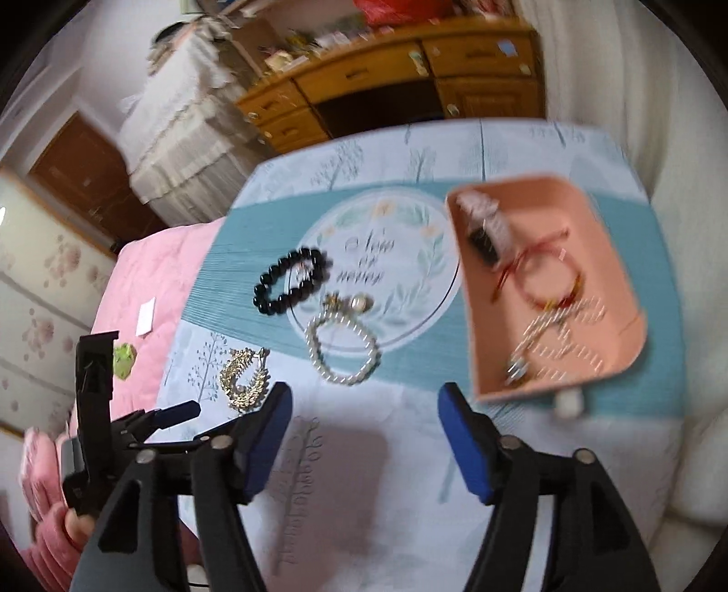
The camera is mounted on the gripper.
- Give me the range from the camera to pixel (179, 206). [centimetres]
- Approx. 161.7 cm
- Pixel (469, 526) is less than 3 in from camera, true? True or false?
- False
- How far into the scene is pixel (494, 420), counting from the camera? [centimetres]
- Approx. 18.0 cm
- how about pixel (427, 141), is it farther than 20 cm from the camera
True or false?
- True
